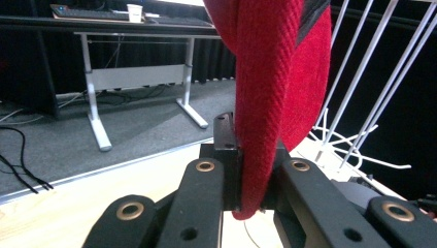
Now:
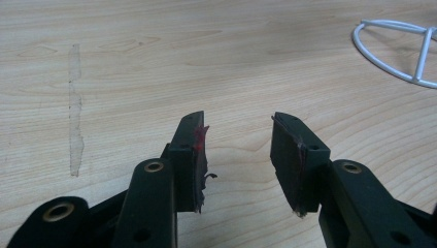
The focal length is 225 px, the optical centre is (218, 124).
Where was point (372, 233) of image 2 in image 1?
on the gripper
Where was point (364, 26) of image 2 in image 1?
hidden
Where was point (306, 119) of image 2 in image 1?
out of view
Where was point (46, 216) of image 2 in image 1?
on the gripper
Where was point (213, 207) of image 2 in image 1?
out of view
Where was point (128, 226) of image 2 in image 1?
on the gripper
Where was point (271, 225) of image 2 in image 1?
out of view
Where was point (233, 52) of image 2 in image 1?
out of view
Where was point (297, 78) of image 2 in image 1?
out of view
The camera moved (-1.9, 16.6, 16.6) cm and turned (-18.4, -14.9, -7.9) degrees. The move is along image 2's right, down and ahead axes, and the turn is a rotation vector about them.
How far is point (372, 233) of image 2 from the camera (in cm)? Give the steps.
Same point in image 1: it moves with the camera, so can't triangulate
Depth: about 4.8 cm
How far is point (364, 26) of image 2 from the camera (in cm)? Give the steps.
Same point in image 1: hidden, so can't triangulate
Depth: about 29.9 cm
